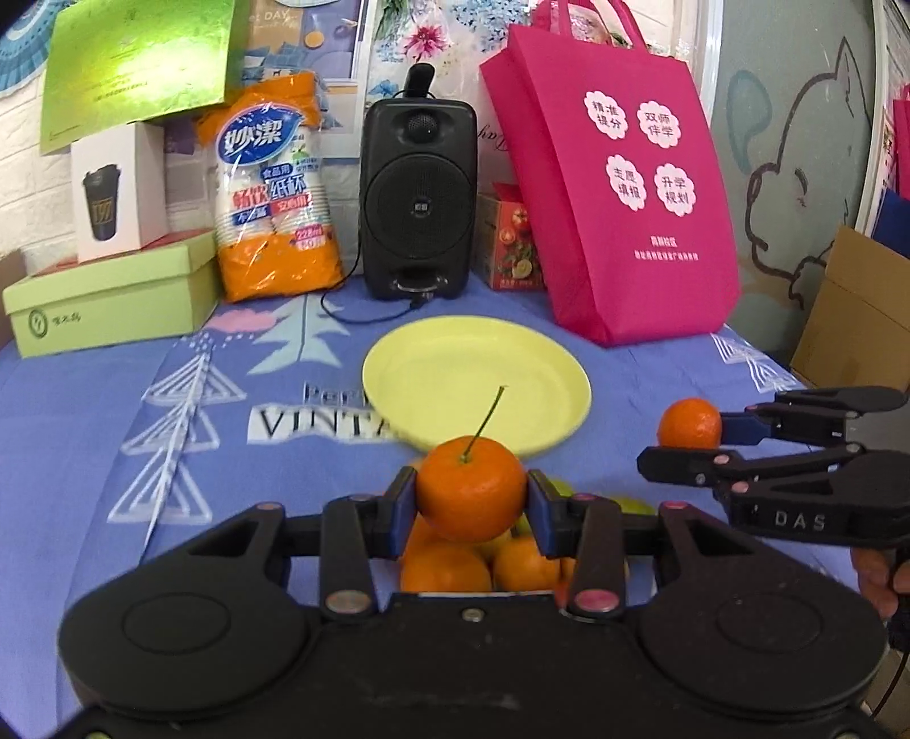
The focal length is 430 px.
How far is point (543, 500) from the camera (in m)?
0.119
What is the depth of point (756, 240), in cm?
76.3
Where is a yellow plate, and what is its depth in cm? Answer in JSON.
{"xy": [434, 376], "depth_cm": 36.3}
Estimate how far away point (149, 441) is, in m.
0.245
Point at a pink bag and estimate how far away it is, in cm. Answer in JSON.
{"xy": [611, 147], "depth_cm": 43.7}
